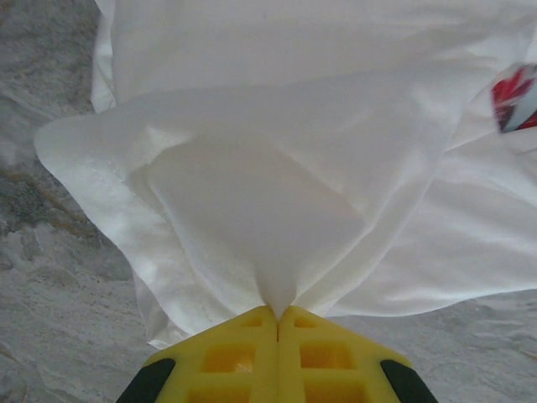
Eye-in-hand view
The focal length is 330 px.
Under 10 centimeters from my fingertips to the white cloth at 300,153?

Yes

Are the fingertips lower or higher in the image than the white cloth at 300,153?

Lower

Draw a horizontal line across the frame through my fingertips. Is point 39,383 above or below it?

Below

